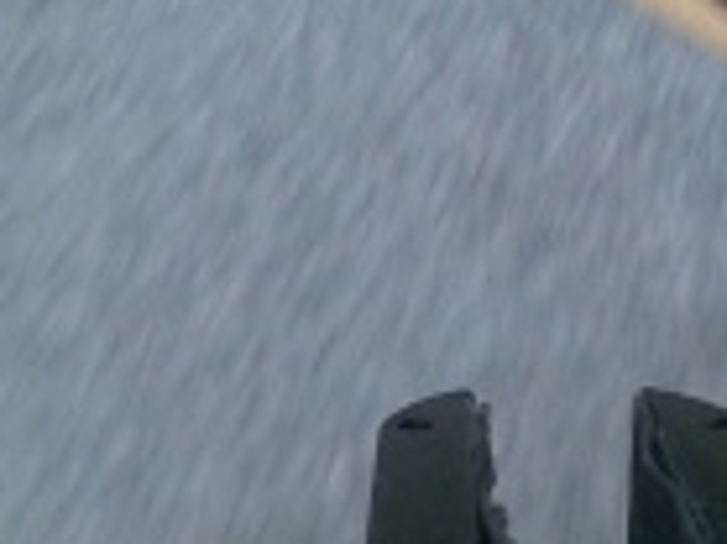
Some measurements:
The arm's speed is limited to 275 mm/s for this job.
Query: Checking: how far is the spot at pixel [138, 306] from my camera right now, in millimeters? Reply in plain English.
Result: The distance from the camera to the spot at pixel [138, 306] comes out to 152 millimetres.
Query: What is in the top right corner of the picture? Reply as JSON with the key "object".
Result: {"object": "tan strip or edge"}
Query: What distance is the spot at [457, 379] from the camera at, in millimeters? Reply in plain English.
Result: The spot at [457, 379] has a depth from the camera of 136 millimetres.
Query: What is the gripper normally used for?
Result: Grasping and holding objects
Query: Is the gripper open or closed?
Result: The gripper is open.
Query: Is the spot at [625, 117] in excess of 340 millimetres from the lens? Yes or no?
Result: no
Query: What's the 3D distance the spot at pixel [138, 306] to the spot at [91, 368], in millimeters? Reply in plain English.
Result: The distance separating the spot at pixel [138, 306] and the spot at [91, 368] is roughly 11 millimetres.
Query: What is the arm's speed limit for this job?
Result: 275 mm/s
